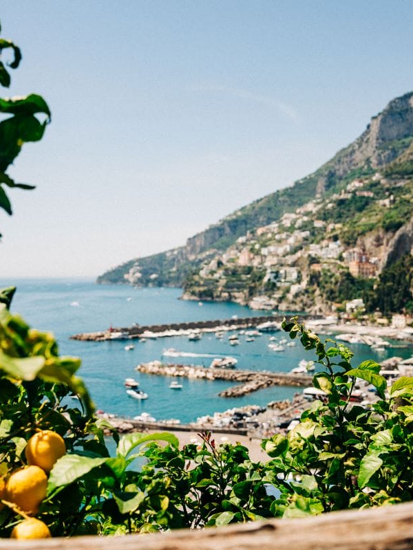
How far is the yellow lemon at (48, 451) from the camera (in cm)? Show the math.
Opposite edges: (47, 430), (47, 472)
Real size ≈ 6.0 cm
Apparent size = 472 - 430 = 42 px
Focal length ≈ 510 px
Distance = focal length × real size / apparent size = 510 × 6.0 / 42 = 72.9 cm
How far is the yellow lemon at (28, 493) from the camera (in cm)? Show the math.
Opposite edges: (30, 465), (30, 515)
Real size ≈ 6.7 cm
Apparent size = 515 - 465 = 50 px
Distance = focal length × real size / apparent size = 510 × 6.7 / 50 = 68.3 cm
